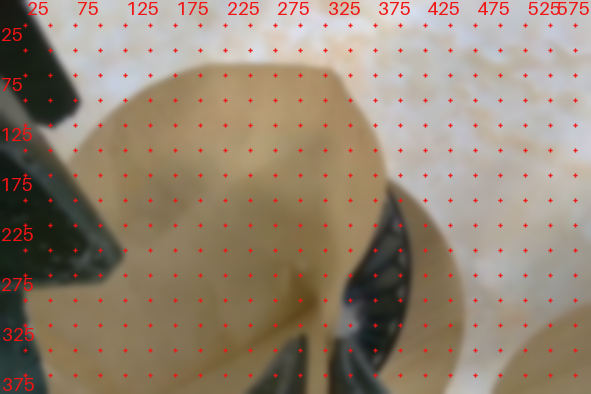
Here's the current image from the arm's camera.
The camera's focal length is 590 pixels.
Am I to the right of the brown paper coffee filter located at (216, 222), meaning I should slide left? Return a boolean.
True
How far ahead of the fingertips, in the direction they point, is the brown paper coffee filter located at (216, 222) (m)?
0.045 metres.
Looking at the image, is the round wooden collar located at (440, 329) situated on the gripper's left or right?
Right.
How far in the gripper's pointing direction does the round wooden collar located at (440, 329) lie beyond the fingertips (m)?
0.037 metres.
